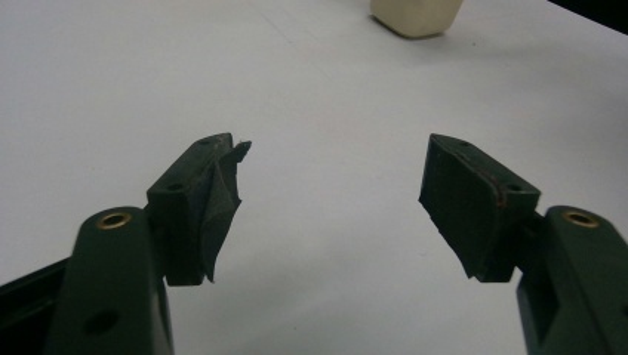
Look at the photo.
- Which is further off, the spot at (320, 27) or the spot at (179, 277)?
- the spot at (320, 27)
- i need the depth for the spot at (505, 197)
- approximately 7.6 centimetres
- Between the holder at (415, 17) and the spot at (560, 215), what's the distance?
- approximately 32.0 centimetres
- How far off is the holder at (415, 17) from whoever took this picture?
- approximately 33.5 centimetres
- Depth-wise, the spot at (430, 315) or the spot at (434, 252): which comes first?
- the spot at (430, 315)
- Given the spot at (560, 215) and the spot at (322, 96), return the one farther from the camera.
- the spot at (322, 96)
